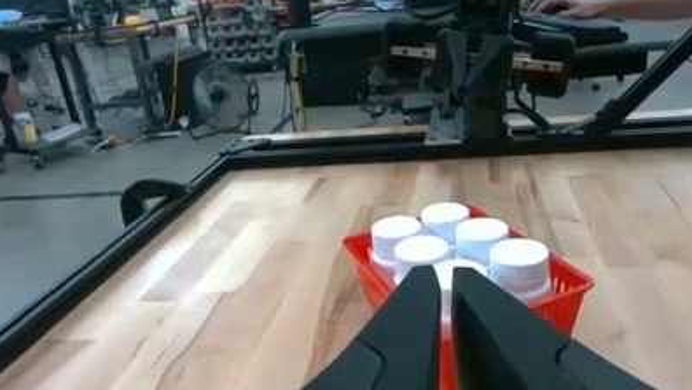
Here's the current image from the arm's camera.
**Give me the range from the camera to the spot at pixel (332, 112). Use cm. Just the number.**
72.1

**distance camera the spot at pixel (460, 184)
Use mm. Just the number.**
489

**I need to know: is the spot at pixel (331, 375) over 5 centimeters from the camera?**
Yep.

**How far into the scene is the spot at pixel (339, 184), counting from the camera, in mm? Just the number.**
526

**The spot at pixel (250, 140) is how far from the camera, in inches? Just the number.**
25.6

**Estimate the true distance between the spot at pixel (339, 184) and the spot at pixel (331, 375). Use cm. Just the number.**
46.1

